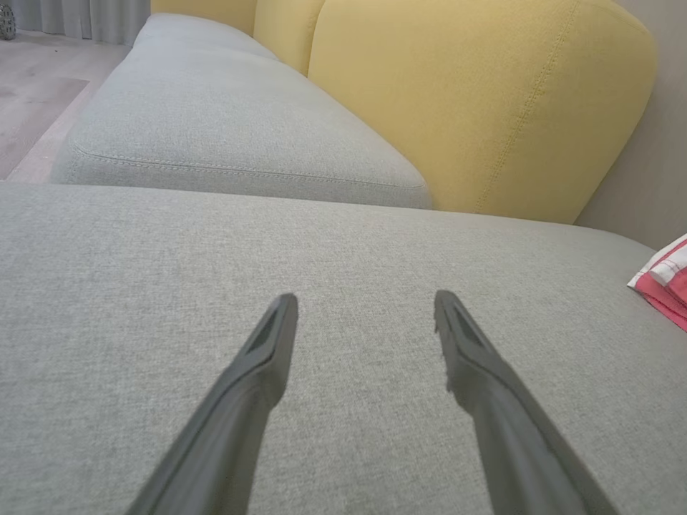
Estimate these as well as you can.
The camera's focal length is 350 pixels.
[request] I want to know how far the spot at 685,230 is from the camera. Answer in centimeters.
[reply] Roughly 56.5 centimeters
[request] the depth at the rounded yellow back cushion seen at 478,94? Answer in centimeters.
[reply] Roughly 59.0 centimeters
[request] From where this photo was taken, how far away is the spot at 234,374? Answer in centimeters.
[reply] Roughly 7.6 centimeters
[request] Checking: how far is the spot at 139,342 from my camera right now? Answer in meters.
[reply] Roughly 0.158 meters
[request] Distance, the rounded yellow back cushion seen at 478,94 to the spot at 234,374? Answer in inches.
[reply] Roughly 25.5 inches
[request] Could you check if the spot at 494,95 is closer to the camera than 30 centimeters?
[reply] Nope
